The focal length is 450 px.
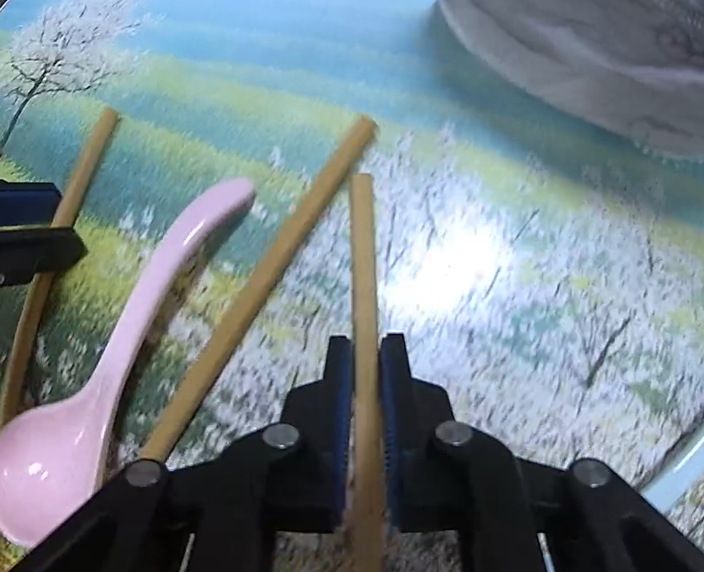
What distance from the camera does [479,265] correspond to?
13.8 cm

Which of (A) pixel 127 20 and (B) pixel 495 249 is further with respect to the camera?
(A) pixel 127 20

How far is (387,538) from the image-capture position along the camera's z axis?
0.12m

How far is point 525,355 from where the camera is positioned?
5.10 inches

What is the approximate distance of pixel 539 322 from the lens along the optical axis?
0.432ft

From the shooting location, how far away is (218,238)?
147 millimetres

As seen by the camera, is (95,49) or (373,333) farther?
(95,49)

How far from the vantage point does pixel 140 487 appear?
0.07m

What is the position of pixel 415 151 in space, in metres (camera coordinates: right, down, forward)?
(0.022, -0.047, 0.150)

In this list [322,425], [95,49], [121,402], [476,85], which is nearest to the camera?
[322,425]

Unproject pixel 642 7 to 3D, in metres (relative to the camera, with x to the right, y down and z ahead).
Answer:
(0.080, -0.074, 0.085)

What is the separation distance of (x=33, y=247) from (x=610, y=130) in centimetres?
20.8

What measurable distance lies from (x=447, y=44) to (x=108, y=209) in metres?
0.15

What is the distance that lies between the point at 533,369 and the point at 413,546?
0.07 meters

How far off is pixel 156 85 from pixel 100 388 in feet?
0.42

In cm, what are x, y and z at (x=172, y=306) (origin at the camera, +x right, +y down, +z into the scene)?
(-6.0, 0.8, 14.2)

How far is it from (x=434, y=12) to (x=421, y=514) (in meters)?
0.19

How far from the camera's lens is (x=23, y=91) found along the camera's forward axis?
0.18 meters

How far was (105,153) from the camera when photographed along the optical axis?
0.529 ft

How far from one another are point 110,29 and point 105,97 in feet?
0.17

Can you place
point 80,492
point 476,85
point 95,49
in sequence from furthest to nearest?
point 95,49
point 476,85
point 80,492

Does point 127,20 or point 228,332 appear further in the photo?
point 127,20

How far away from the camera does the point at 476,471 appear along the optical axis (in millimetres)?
74
